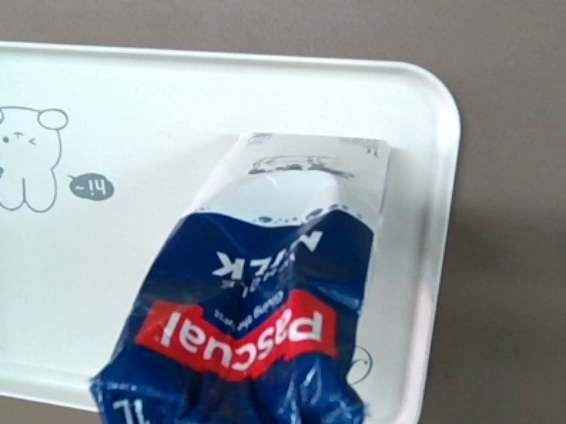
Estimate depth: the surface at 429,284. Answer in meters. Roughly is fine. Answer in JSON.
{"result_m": 0.30}
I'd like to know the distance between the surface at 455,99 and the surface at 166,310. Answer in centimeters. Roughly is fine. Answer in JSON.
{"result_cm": 21}
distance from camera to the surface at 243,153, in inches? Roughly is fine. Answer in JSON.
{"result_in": 9}
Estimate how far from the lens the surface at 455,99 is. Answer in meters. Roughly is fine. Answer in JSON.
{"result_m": 0.28}
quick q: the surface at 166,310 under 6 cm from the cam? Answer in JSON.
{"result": false}
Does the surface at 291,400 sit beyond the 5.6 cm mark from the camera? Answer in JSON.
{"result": true}
